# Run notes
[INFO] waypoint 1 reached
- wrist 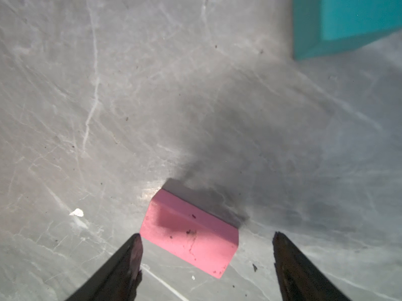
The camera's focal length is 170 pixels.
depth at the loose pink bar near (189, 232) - 4.2 in.
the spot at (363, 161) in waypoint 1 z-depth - 3.6 in.
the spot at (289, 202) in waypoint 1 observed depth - 4.1 in.
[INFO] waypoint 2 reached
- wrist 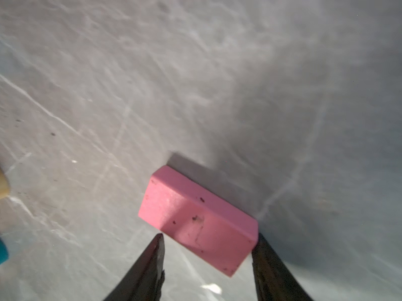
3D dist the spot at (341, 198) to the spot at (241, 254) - 2.1 in.
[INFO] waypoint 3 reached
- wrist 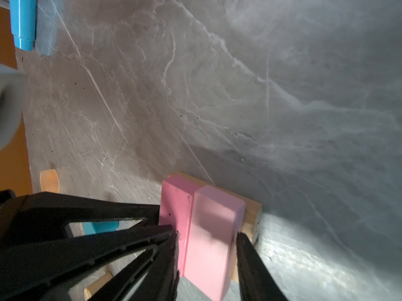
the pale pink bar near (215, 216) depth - 3.9 in.
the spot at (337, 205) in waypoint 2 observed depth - 3.0 in.
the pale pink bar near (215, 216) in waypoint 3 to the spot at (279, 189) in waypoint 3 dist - 1.7 in.
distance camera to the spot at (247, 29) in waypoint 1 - 3.4 in.
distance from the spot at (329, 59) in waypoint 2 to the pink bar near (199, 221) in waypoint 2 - 3.5 in.
